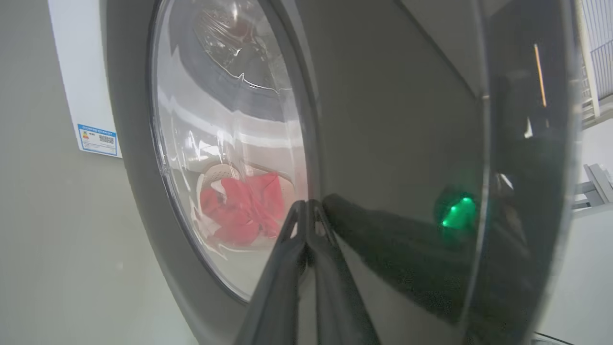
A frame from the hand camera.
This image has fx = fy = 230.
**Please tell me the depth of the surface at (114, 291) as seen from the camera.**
It's about 52.8 cm away.

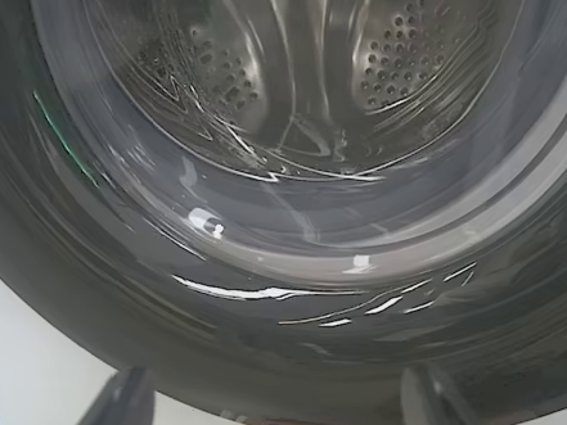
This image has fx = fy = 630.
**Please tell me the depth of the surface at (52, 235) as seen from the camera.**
It's about 41.1 cm away.

